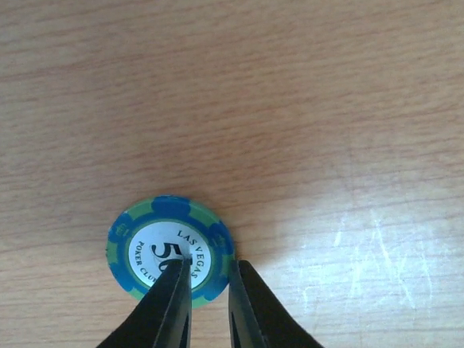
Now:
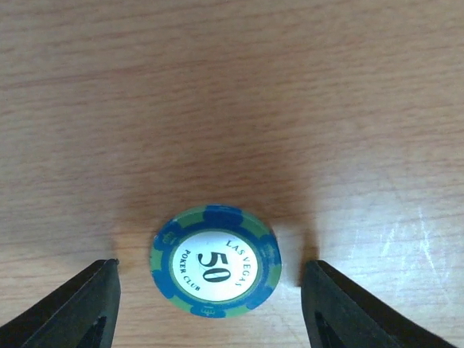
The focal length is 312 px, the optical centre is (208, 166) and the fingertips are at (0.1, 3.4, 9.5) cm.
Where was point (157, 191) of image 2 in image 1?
[108, 183]
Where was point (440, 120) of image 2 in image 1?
[377, 106]
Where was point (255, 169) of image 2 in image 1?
[200, 159]
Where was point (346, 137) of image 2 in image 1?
[287, 125]
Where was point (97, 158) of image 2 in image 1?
[50, 152]
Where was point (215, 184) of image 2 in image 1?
[162, 175]
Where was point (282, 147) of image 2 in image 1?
[225, 137]
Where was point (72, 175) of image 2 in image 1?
[28, 170]
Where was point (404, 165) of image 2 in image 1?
[348, 151]
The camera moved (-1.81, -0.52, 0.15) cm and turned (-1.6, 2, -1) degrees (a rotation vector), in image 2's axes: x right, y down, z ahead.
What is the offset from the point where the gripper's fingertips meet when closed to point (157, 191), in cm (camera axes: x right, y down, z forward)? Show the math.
In image 1: (108, 183)
Lens distortion: small
Without the rotation = (108, 183) rotated by (1.6, -2, 1) degrees = (96, 173)
Disparity in x = 96 - 157 = -61 px
Pixels from centre = 96 - 208 = -112 px
Depth = (focal length * move right - pixels from centre * move ahead) / disparity = (312 * (-1.81) - (-112) * 0.15) / (-61) = (-564.72 - (-16.8)) / (-61) = -547.92 / (-61) = 9.0 cm
Right of the camera = (x - centre x) * depth / focal length = (157 - 208) * 9.0 / 312 = -1.5 cm
Down from the camera = (y - centre y) * depth / focal length = (191 - 166) * 9.0 / 312 = 0.7 cm
From the fingertips = (right, down, depth) - fingertips = (-1.5, 0.7, 9.0) - (0.1, 3.4, 9.5) = (-1.6, -2.7, -0.5) cm
If I closed now, would that point be between the fingertips? no
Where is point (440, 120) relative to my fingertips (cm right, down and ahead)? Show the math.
In image 1: (377, 106)
Lens distortion: small
Without the rotation = (377, 106) rotated by (1.6, -2, 1) degrees = (365, 101)
Disparity in x = 365 - 440 = -75 px
Pixels from centre = 365 - 208 = 157 px
Depth = (focal length * move right - pixels from centre * move ahead) / disparity = (312 * (-1.81) - 157 * 0.15) / (-75) = (-564.72 - 23.55) / (-75) = -588.27 / (-75) = 7.8 cm
Right of the camera = (x - centre x) * depth / focal length = (440 - 208) * 7.8 / 312 = 5.8 cm
Down from the camera = (y - centre y) * depth / focal length = (120 - 166) * 7.8 / 312 = -1.2 cm
From the fingertips = (right, down, depth) - fingertips = (5.8, -1.2, 7.8) - (0.1, 3.4, 9.5) = (5.7, -4.6, -1.7) cm
If I closed now, would that point be between the fingertips? no
